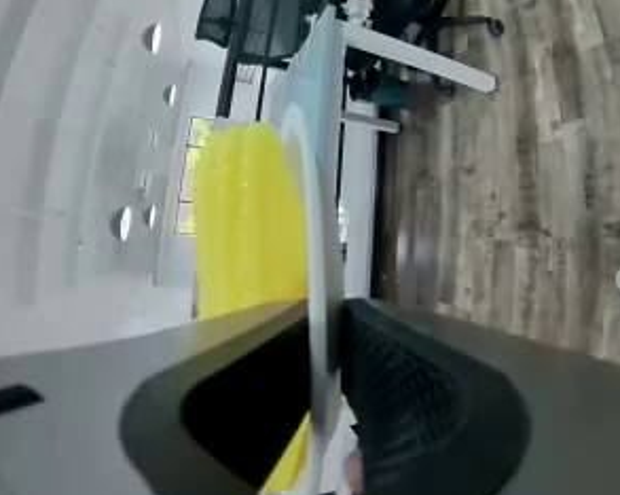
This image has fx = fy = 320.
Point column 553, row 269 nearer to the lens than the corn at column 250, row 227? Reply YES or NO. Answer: NO
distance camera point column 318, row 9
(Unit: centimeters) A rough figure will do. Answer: In this image, the depth of point column 318, row 9 is roughly 122cm.
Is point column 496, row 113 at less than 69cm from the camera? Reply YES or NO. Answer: NO
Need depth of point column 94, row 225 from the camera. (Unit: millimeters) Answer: From the viewpoint of this photo, point column 94, row 225 is 5262mm away.
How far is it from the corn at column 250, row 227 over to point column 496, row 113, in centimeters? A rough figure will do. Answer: Measured in 3D, the distance from the corn at column 250, row 227 to point column 496, row 113 is 130cm.
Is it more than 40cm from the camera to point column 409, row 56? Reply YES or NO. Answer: YES
